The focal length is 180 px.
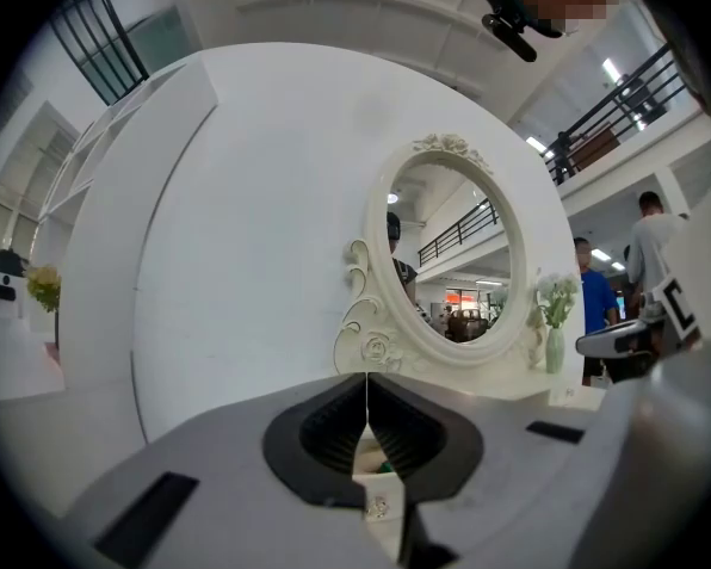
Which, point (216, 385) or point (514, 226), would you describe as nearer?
point (216, 385)

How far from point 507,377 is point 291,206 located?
0.727 metres

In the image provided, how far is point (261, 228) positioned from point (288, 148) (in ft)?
0.898

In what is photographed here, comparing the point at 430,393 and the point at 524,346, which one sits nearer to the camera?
the point at 430,393

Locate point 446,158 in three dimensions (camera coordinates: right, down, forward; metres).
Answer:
(0.297, -0.419, 0.477)

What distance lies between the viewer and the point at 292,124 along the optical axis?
0.464 meters

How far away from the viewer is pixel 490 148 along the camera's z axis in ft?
1.667

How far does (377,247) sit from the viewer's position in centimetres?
37.8

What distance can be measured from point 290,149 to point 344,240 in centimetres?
34.3

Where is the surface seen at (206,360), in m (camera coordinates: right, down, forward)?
(-0.357, 0.183, 0.345)

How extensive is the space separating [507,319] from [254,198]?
2.520ft

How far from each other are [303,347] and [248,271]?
0.215 meters

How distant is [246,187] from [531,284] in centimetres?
87.1

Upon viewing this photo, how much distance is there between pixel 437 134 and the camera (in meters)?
0.452

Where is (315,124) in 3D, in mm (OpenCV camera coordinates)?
(-137, -523, 466)

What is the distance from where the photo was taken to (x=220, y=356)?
35.0 centimetres

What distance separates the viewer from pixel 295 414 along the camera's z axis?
2.36 inches

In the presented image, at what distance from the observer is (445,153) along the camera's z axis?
1.517 ft

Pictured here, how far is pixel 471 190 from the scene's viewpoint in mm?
505

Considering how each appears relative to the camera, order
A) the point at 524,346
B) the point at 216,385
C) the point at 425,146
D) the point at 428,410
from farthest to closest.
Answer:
1. the point at 425,146
2. the point at 524,346
3. the point at 216,385
4. the point at 428,410

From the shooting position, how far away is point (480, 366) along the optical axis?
0.367m

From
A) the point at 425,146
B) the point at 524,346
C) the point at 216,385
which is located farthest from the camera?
the point at 425,146

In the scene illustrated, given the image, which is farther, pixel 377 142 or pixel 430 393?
pixel 377 142
